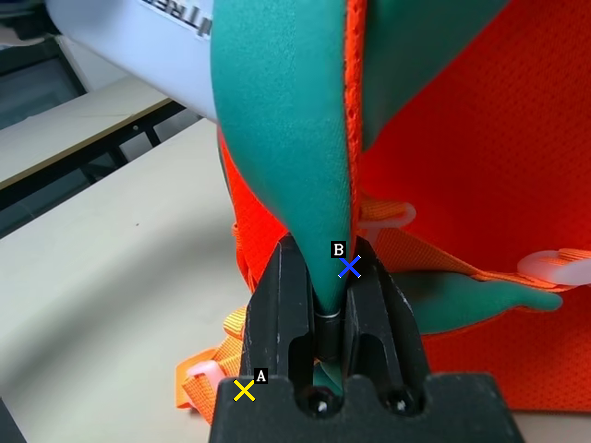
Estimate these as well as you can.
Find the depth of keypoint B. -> Looks like 9.1cm.
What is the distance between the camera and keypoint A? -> It's 6.1cm away.
